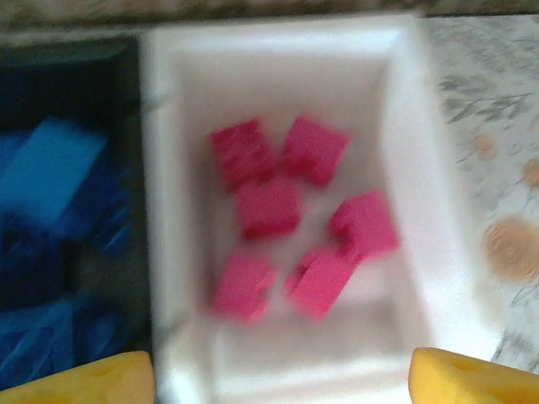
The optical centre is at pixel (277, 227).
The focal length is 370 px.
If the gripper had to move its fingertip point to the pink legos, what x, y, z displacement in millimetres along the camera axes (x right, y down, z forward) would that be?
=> (-5, -47, 94)
